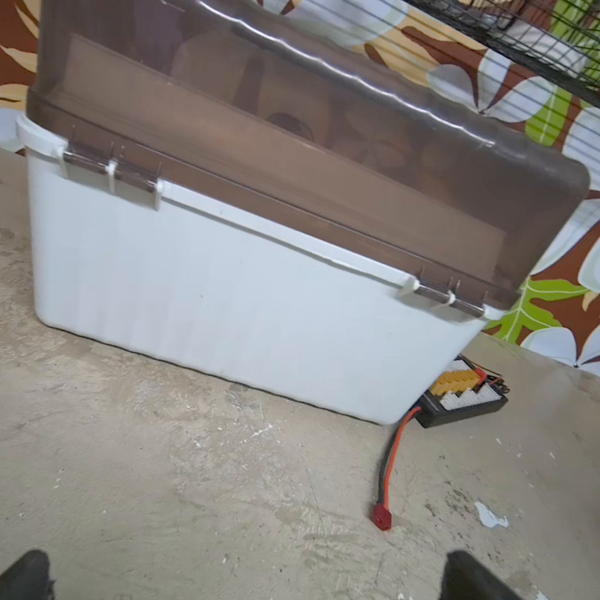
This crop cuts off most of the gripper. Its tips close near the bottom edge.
Alignment to the brown-lidded case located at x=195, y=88, two components please: lateral and vertical. Roughly is fine. Left by 2 cm, up by 11 cm.
How far ahead, along the approach direction, is the brown-lidded case from the gripper fingers? Roughly is fine. 18 cm.
